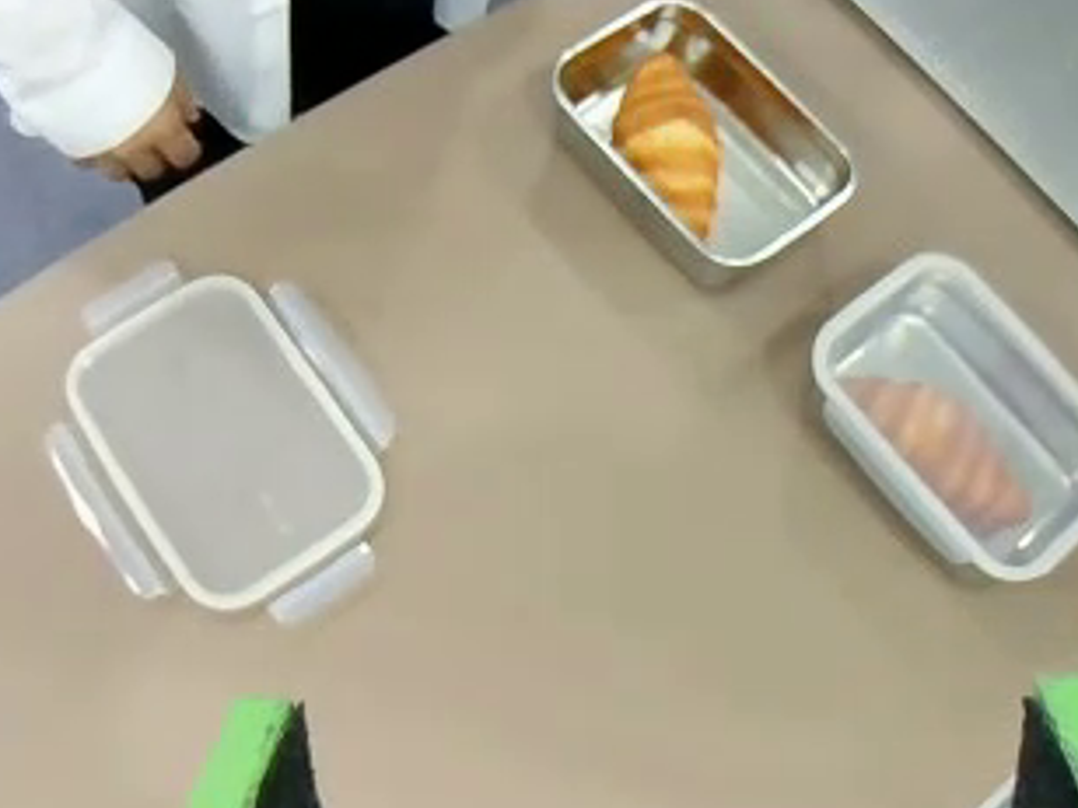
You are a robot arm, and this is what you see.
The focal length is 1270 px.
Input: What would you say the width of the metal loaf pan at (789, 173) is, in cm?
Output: Roughly 18.7 cm.
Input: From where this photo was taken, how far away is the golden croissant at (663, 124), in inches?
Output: Roughly 30.6 in.
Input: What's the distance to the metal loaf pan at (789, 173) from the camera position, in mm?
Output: Roughly 834 mm.
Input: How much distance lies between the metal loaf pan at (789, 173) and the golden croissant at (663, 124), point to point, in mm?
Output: Roughly 102 mm.
